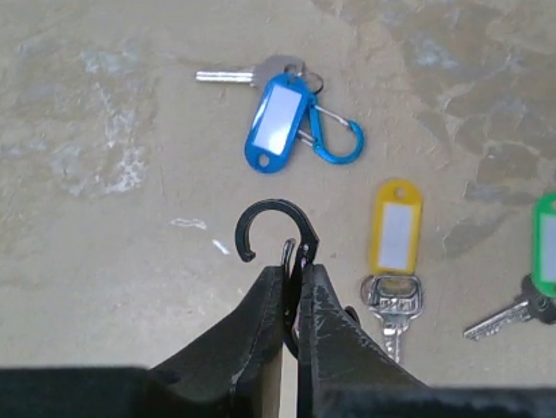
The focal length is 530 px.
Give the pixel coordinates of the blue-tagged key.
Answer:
(275, 118)

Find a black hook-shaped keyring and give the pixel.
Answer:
[273, 227]

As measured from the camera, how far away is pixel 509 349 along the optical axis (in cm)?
23.5

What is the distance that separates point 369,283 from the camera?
242mm

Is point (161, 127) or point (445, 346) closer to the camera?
point (445, 346)

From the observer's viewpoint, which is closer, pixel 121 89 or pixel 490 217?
pixel 490 217

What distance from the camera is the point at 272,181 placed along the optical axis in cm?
25.4

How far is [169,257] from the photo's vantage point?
0.842 ft

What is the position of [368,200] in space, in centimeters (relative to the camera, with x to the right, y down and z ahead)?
(4.3, -0.4, 24.8)

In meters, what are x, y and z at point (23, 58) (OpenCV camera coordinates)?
(-0.128, -0.076, 0.274)

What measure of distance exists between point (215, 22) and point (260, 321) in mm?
203

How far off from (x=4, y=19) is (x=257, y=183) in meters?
0.157

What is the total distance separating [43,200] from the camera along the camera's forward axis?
0.266 metres

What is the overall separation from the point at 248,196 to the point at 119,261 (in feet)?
0.225

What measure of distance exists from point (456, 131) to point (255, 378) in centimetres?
20.4

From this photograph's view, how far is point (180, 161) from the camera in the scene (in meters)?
0.260

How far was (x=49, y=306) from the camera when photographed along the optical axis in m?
0.261

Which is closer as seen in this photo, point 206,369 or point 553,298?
point 206,369

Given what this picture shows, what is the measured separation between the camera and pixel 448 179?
245 mm
